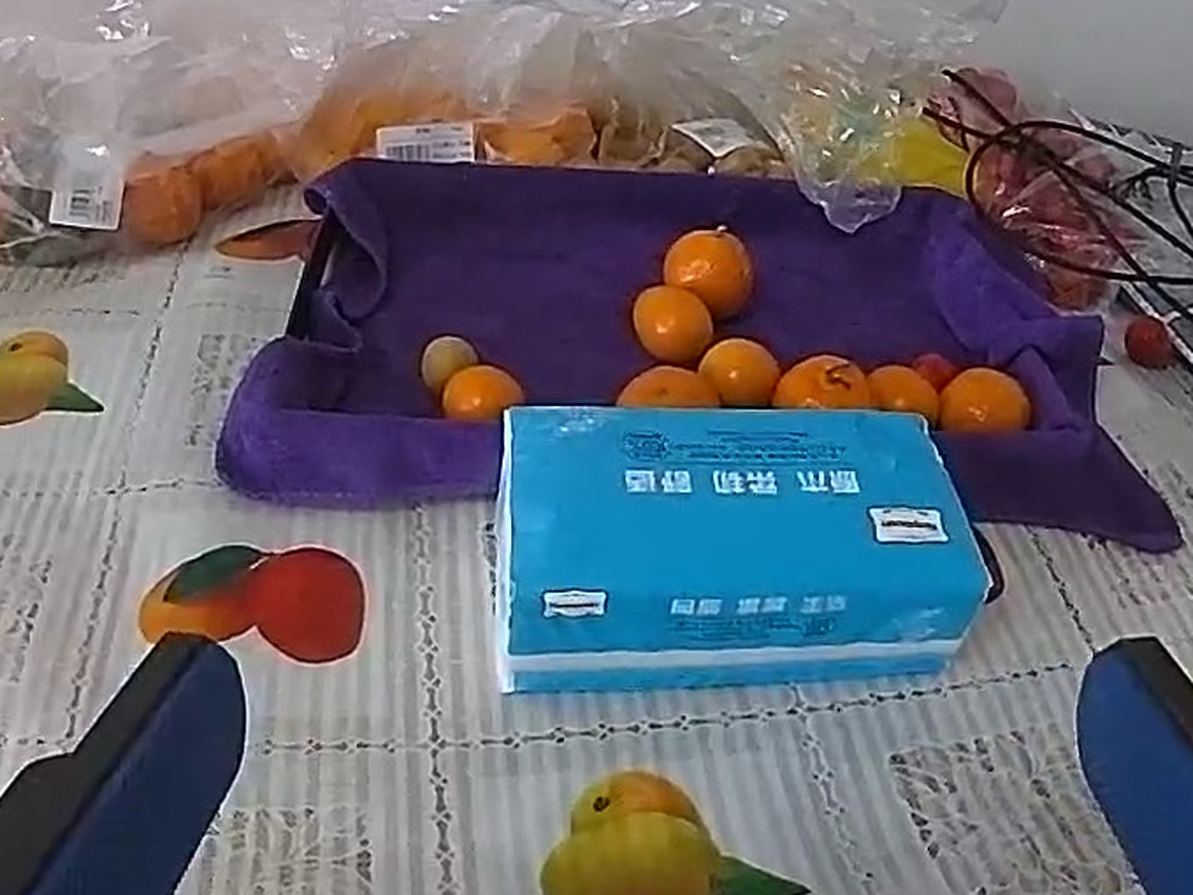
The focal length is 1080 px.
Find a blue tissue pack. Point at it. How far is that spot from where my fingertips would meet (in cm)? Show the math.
Where the fingertips would meet: pixel (659, 628), depth ≈ 13.1 cm
Blue tissue pack: pixel (665, 549), depth ≈ 32.5 cm
Forward = object depth - fingertip depth = 32.5 - 13.1 = 19.4 cm
Right of the fingertips ≈ 0.1 cm
Down from the fingertips ≈ 2.7 cm
Distance = √(forward² + right² + down²) = √(19.4² + 0.1² + 2.7²) = 19.6 cm
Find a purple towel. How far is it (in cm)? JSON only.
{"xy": [527, 262], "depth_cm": 54.3}
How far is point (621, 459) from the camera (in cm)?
35.1
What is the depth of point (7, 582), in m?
0.341
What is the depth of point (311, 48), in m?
0.447
